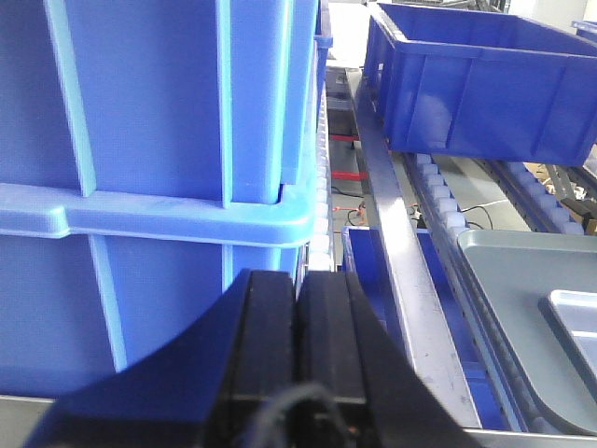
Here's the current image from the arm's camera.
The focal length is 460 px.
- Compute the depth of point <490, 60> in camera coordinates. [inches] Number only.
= 25.1
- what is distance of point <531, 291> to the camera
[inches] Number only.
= 17.0
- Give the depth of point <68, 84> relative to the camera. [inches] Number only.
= 7.7
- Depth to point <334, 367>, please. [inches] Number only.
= 3.0
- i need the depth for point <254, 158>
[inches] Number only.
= 8.6
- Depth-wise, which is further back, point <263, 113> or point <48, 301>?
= point <48, 301>
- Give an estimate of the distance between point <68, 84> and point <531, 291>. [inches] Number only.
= 16.4
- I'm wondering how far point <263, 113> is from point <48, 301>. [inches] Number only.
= 6.5
